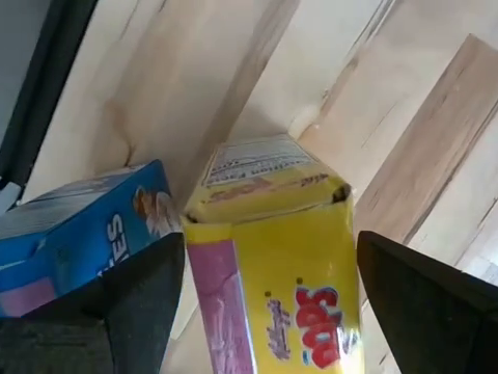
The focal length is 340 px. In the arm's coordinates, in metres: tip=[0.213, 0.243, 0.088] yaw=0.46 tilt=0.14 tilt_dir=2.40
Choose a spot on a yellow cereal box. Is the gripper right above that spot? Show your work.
Yellow cereal box: at (267, 259)
Going straight down, the gripper lands at: (274, 245)
Error right in the picture ≈ -0.004 m
Error up in the picture ≈ 0.008 m (as if seen from straight overhead; perspective puts the point's pixel below the landing spot)
Picture right, in the arm's axes = (cos(yaw), sin(yaw)) = (cos(0.46), sin(0.46)) = (0.896, 0.444)
Picture up, in the arm's axes = (-sin(yaw), cos(yaw)) = (-0.444, 0.896)
Move = error right · picture right + error up · picture up = -0.004 · (0.896, 0.444) + 0.008 · (-0.444, 0.896) = (-0.007, 0.005) m
New position = tip + move = (0.213, 0.243) + (-0.007, 0.005) = (0.206, 0.248) m
Distance to move = √((-0.007)² + 0.005²) = 0.009 m
Lined up (within 0.02 m)? 0.009 < 0.02, so yes
